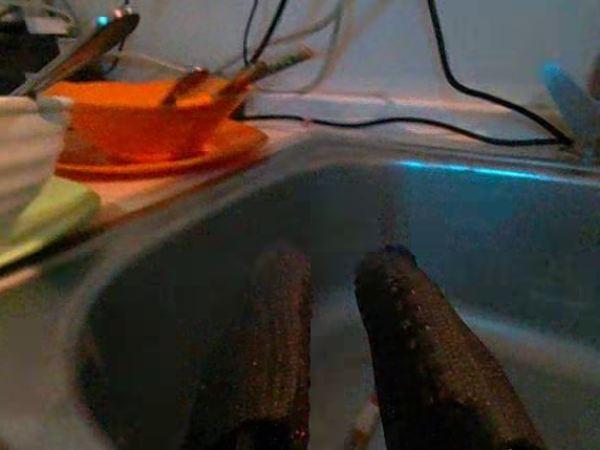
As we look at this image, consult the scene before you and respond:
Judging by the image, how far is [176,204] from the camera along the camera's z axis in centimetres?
29.3

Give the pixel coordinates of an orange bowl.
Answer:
(149, 113)

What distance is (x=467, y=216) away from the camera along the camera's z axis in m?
0.377

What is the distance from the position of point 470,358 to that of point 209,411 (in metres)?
0.040

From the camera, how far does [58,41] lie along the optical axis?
0.610 meters

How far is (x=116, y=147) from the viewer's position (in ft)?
1.144

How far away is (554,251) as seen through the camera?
0.352 meters

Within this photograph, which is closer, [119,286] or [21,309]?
[21,309]

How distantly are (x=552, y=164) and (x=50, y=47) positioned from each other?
25.72 inches

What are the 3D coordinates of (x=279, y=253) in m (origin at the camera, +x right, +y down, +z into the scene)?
(-0.005, 0.006, 0.091)

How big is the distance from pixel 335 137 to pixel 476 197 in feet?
0.515

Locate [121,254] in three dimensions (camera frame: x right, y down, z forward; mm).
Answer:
(-95, 16, 226)

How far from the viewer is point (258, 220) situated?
0.330 metres

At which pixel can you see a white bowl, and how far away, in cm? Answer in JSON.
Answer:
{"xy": [6, 156], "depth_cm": 17.8}

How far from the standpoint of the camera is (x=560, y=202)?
0.340m

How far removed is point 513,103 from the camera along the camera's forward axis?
0.406m

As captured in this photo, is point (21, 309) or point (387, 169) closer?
point (21, 309)

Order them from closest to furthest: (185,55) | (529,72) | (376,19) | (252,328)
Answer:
(252,328)
(529,72)
(376,19)
(185,55)

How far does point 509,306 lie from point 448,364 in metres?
0.366
